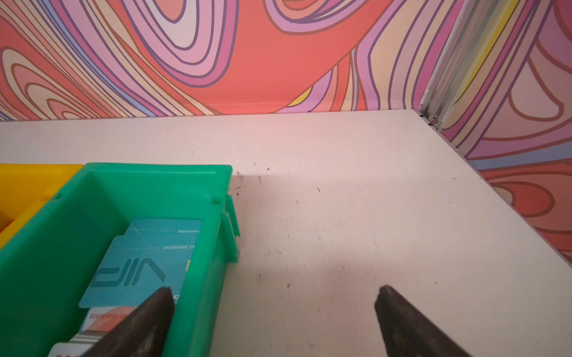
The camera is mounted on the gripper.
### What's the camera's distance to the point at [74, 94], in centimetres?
38.9 centimetres from the camera.

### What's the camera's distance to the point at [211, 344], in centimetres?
15.1 centimetres from the camera.

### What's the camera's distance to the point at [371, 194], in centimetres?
25.4 centimetres from the camera.

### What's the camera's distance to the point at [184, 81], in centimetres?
38.5 centimetres from the camera.

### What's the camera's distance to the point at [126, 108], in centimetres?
41.0 centimetres from the camera.

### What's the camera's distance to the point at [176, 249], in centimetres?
18.1 centimetres from the camera.

